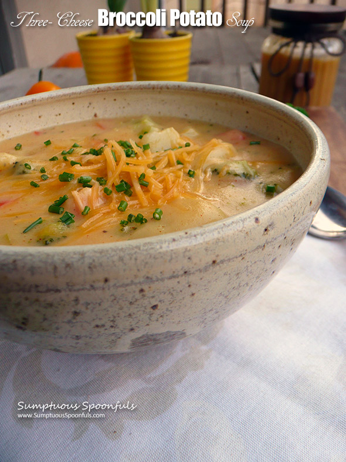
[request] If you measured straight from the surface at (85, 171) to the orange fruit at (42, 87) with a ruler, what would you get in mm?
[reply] About 283 millimetres apart.
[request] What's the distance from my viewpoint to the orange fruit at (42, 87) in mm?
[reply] Close to 815 millimetres.
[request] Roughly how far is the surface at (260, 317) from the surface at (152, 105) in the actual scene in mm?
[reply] They're about 271 millimetres apart.
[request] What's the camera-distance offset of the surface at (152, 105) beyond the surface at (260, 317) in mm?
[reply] Roughly 130 millimetres.
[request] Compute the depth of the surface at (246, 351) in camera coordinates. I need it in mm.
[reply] I'd estimate 540 millimetres.
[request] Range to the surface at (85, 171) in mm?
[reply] Approximately 580 millimetres.
